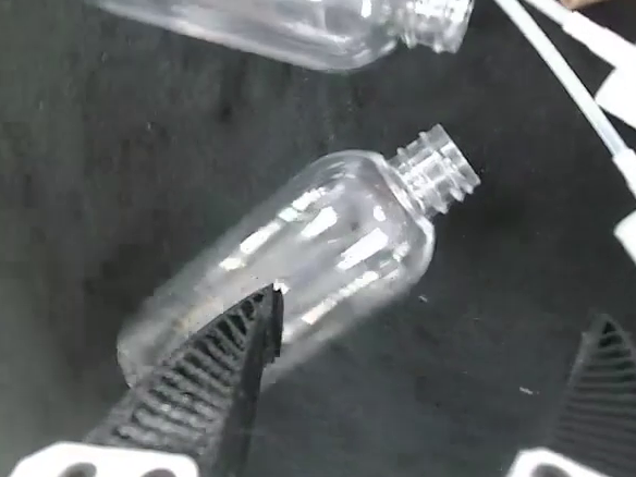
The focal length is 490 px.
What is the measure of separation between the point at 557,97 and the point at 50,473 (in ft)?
0.455

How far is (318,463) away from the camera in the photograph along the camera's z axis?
17.6 cm

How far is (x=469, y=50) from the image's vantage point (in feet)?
0.449

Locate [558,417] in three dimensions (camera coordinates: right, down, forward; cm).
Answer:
(4.2, 3.1, 8.7)

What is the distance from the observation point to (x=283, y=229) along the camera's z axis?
6.37 inches

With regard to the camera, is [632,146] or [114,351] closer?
[632,146]

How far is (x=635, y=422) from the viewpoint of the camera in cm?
8.5

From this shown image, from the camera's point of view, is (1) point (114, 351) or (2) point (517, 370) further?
(1) point (114, 351)

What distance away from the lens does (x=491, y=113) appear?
137mm

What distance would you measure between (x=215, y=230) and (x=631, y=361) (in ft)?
0.415

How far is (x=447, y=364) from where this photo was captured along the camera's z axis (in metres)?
0.154

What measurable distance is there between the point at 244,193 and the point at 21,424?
0.520 feet

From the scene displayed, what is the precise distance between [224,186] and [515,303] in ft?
0.327

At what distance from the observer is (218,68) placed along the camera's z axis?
0.163 meters

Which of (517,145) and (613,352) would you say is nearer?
(613,352)

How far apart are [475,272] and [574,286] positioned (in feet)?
0.087

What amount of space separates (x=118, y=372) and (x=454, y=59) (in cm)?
16.9

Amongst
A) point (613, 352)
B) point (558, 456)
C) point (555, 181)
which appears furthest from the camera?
point (555, 181)

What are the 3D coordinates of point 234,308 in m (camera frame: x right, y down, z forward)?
(-0.020, 0.017, 0.120)

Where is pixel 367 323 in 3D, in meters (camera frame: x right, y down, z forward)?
(0.016, 0.028, 0.161)

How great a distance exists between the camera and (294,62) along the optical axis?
0.503 feet

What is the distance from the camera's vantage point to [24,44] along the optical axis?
0.188m

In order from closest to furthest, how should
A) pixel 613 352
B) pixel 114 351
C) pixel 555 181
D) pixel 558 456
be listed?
pixel 558 456, pixel 613 352, pixel 555 181, pixel 114 351
